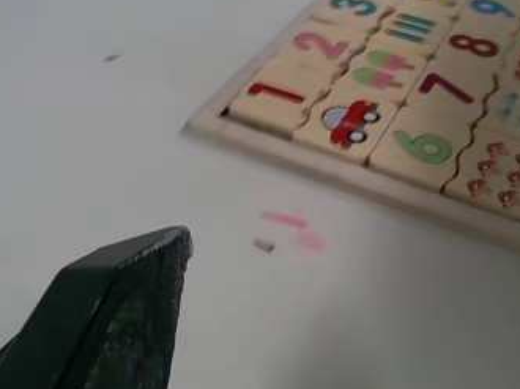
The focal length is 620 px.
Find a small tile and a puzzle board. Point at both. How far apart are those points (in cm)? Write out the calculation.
Small tile: at (347, 125), depth: about 21.9 cm
Puzzle board: at (427, 87), depth: about 24.0 cm
Offset across the image: about 3.5 cm
Depth offset = 24.0 - 21.9 = 2.1 cm
Total distance = sqrt(offset across the image^2 + depth offset^2) = sqrt(3.5^2 + 2.1^2) = 4.1 cm
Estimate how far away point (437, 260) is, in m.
0.18
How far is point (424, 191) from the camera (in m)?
0.20
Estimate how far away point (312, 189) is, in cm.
20.2
